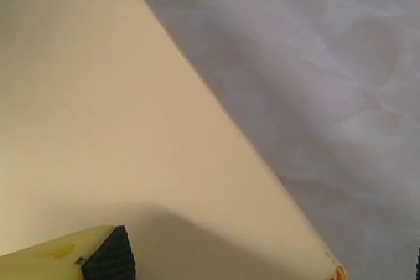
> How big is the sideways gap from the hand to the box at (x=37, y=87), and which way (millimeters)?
54 to the left
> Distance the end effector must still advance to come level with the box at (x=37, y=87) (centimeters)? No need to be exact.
3
